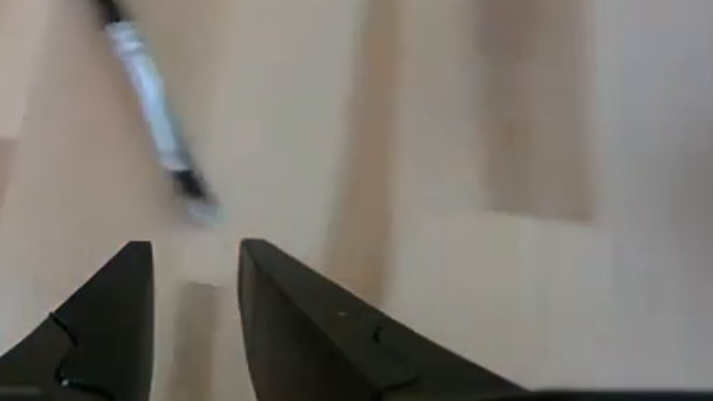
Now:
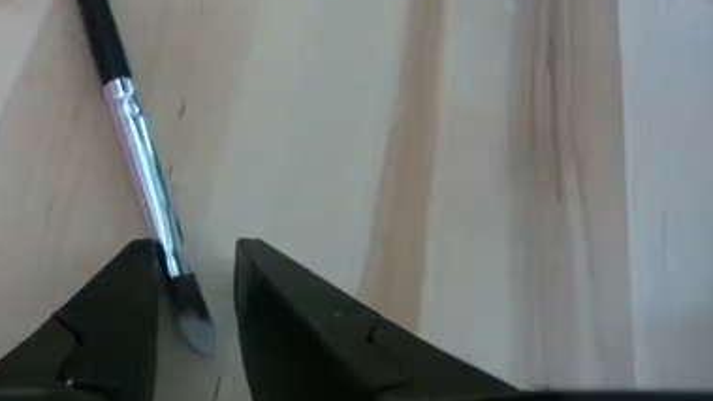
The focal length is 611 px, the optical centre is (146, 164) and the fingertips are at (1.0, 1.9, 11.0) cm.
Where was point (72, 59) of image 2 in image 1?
[81, 13]
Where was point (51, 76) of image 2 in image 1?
[68, 30]
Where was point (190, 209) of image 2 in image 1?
[193, 118]
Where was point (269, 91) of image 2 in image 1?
[250, 8]
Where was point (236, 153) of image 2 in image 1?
[226, 66]
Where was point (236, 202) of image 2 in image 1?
[230, 106]
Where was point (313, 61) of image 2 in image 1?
out of view
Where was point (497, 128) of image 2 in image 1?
[460, 10]
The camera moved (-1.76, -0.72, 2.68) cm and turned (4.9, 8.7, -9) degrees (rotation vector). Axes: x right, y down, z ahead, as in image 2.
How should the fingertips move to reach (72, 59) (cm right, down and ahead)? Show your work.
Same point in image 1: (81, 13)
Lens distortion: small
Corrected for the turn = (81, 13) rotated by (-4.9, -8.7, 9) degrees = (8, 49)
Disparity in x = 8 - 72 = -64 px
Pixels from centre = 8 - 146 = -138 px
Depth = (focal length * move right - pixels from centre * move ahead) / disparity = (611 * (-1.76) - (-138) * 2.68) / (-64) = (-1075.36 - (-369.84)) / (-64) = -705.52 / (-64) = 11.0 cm
Right of the camera = (x - centre x) * depth / focal length = (72 - 146) * 11.0 / 611 = -1.3 cm
Down from the camera = (y - centre y) * depth / focal length = (59 - 164) * 11.0 / 611 = -1.9 cm
Offset = (right, down, depth) - fingertips = (-1.3, -1.9, 11.0) - (1.0, 1.9, 11.0) = (-2.3, -3.8, 0.0) cm
Would the fingertips close on that exact spot? no
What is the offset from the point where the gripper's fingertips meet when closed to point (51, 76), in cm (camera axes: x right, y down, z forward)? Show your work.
Same point in image 1: (68, 30)
Lens distortion: small
Corrected for the turn = (68, 30) rotated by (-4.9, -8.7, 9) degrees = (-8, 63)
Disparity in x = -8 - 51 = -59 px
Pixels from centre = -8 - 146 = -154 px
Depth = (focal length * move right - pixels from centre * move ahead) / disparity = (611 * (-1.76) - (-154) * 2.68) / (-59) = (-1075.36 - (-412.72)) / (-59) = -662.64 / (-59) = 11.2 cm
Right of the camera = (x - centre x) * depth / focal length = (51 - 146) * 11.2 / 611 = -1.7 cm
Down from the camera = (y - centre y) * depth / focal length = (76 - 164) * 11.2 / 611 = -1.6 cm
Offset = (right, down, depth) - fingertips = (-1.7, -1.6, 11.2) - (1.0, 1.9, 11.0) = (-2.7, -3.5, 0.2) cm
Would the fingertips close on that exact spot? no
